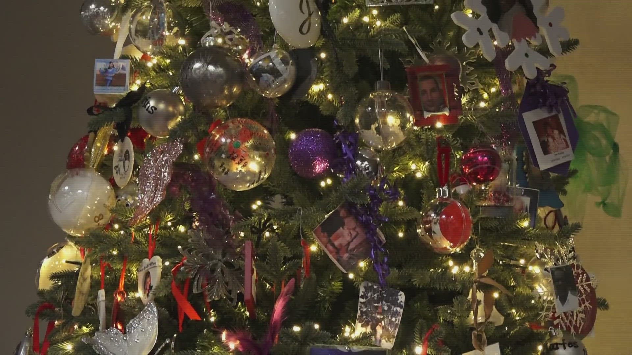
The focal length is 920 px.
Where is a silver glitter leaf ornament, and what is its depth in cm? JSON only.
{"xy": [155, 177], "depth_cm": 108.3}
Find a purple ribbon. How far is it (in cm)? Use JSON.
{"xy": [369, 208], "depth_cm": 104.9}
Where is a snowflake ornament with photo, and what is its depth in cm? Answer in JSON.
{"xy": [584, 290], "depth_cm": 116.6}
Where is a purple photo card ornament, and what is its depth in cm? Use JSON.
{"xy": [549, 103], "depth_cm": 113.1}
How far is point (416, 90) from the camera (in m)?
1.07
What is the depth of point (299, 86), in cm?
107.4
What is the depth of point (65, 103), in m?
1.79
